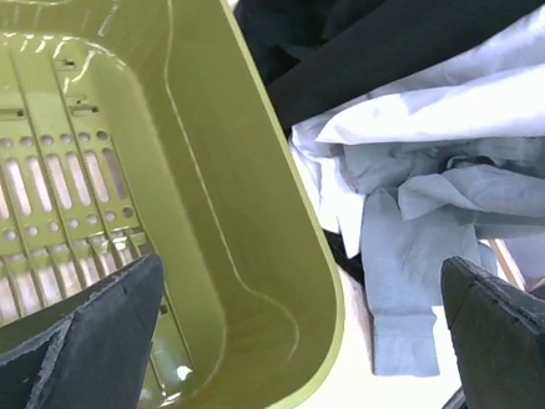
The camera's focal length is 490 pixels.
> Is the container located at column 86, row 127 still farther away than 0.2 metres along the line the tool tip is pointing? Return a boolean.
True
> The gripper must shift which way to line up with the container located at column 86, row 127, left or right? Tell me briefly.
Left, judging by the image.
